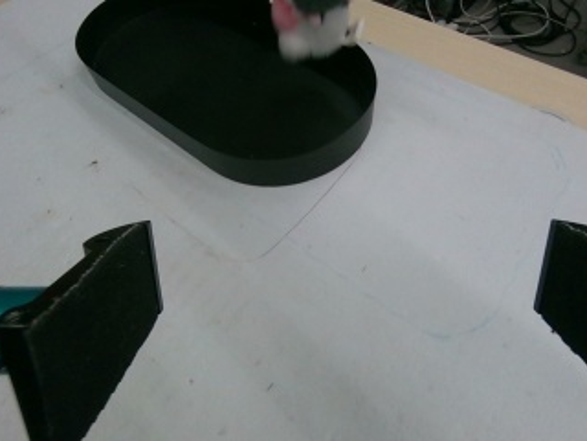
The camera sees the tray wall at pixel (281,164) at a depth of 266 millimetres.
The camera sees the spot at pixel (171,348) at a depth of 234 millimetres.
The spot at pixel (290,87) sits 341 millimetres from the camera.
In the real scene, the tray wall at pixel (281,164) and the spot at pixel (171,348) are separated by 132 millimetres, point to point.
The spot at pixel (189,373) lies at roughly 224 millimetres from the camera.
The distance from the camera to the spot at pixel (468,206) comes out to 262 millimetres.
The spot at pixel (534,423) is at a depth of 194 millimetres.
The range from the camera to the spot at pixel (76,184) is 309 millimetres.
